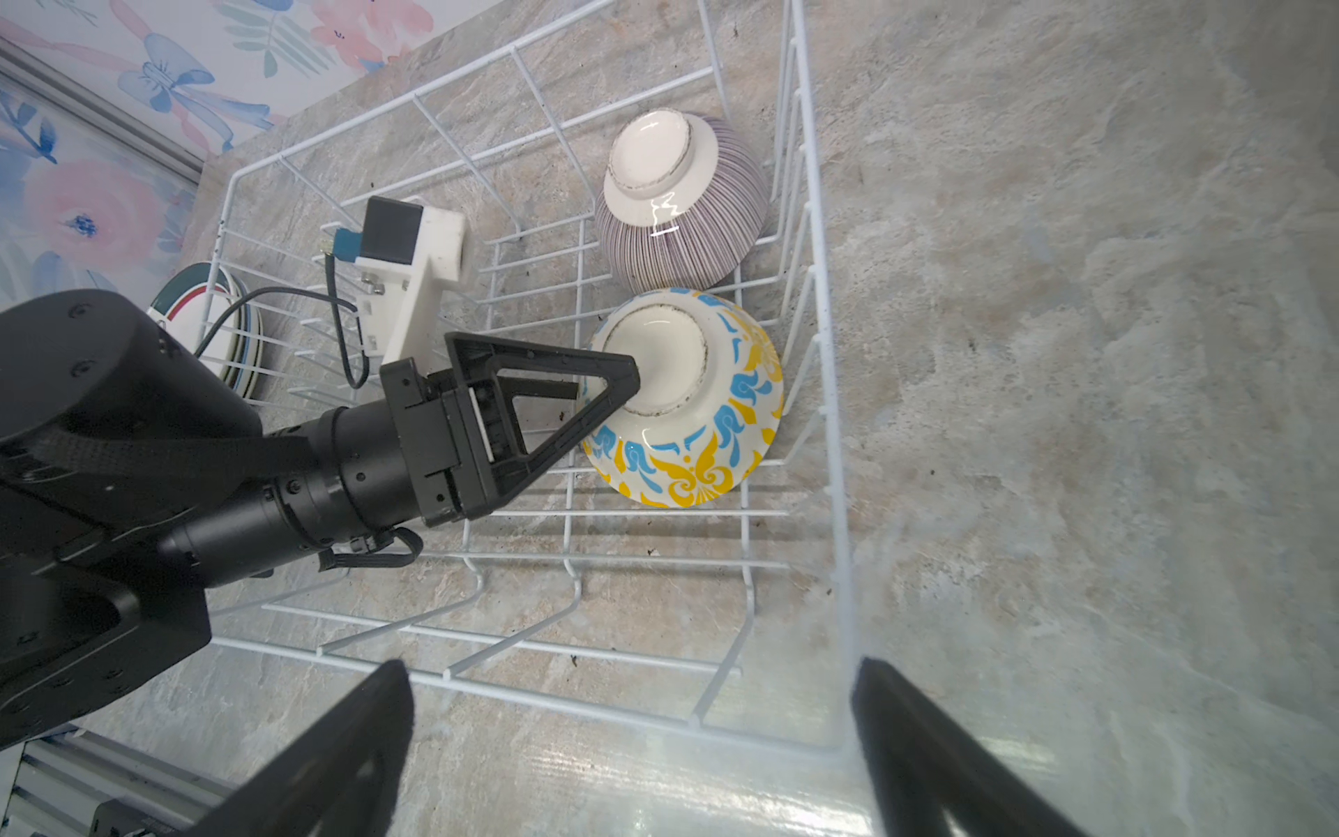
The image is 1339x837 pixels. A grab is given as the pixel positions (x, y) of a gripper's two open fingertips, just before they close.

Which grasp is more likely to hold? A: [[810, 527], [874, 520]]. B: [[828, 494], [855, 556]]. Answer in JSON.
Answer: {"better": "A", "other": "too_narrow"}

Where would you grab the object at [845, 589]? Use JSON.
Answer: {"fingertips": [[800, 526], [881, 525]]}

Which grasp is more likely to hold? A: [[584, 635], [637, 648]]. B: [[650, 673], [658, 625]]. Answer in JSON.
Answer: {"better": "B", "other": "too_narrow"}

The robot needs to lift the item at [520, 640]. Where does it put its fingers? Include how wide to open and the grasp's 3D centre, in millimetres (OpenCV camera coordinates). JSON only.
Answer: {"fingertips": [[607, 670], [614, 614]], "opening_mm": 27, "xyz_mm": [-12, 114, 255]}

